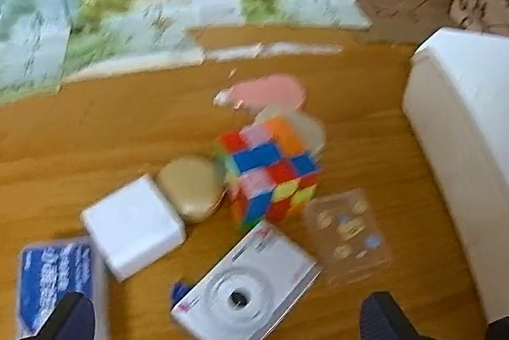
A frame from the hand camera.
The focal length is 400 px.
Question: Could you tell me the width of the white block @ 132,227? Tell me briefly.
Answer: About 5.7cm across.

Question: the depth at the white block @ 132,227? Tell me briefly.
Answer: 26.6cm or so.

